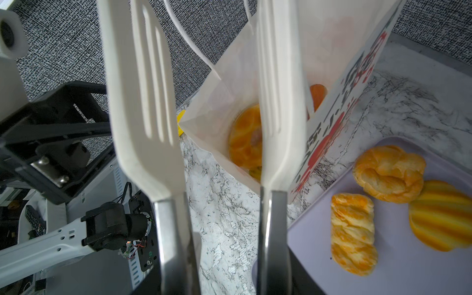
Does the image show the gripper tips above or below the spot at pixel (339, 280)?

Above.

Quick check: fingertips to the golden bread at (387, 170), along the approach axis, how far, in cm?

About 15.4 cm.

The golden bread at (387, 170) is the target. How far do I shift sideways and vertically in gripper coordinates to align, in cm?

24.7 cm right, then 6.4 cm down.

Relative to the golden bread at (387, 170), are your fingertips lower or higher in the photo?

Lower.

